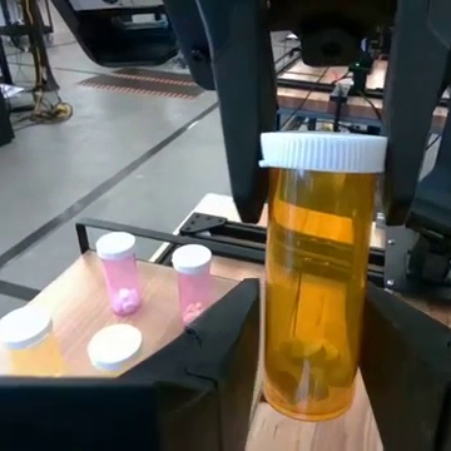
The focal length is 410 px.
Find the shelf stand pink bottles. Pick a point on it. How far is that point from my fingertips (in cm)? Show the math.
Where the fingertips would meet: pixel (313, 300), depth ≈ 11.0 cm
Shelf stand pink bottles: pixel (192, 278), depth ≈ 28.7 cm
Forward = object depth - fingertip depth = 28.7 - 11.0 = 17.7 cm
Right of the fingertips ≈ -6.9 cm
Down from the fingertips ≈ 1.6 cm
Straight-line distance = √(forward² + right² + down²) = √(17.7² + (-6.9)² + 1.6²) = 19.1 cm
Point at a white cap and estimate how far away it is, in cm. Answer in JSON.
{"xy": [323, 150], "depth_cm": 8.1}
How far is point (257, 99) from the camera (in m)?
0.10
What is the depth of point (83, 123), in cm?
357.1
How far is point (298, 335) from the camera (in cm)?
9.1
